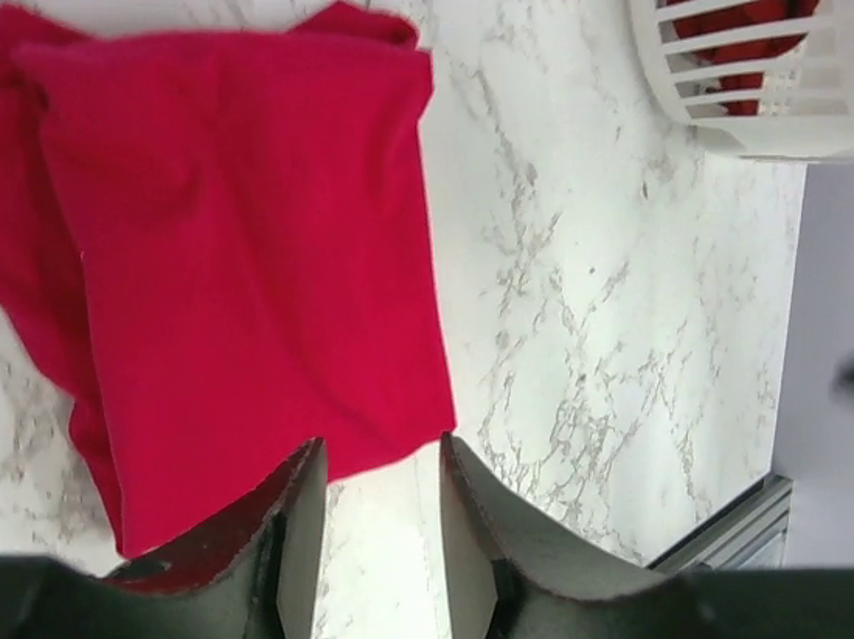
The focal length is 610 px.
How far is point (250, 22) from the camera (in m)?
0.265
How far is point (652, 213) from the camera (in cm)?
46.8
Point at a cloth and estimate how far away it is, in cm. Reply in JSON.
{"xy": [185, 210], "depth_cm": 23.3}
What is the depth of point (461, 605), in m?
0.101
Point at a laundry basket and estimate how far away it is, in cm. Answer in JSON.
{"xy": [806, 109], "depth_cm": 35.6}
